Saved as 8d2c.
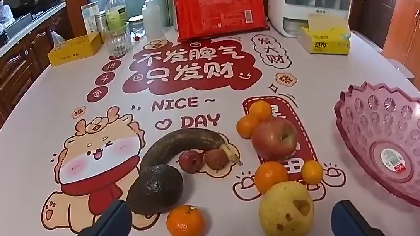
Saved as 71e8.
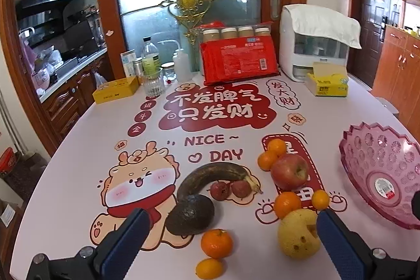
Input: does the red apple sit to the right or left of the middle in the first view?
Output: right
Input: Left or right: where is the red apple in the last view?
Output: right
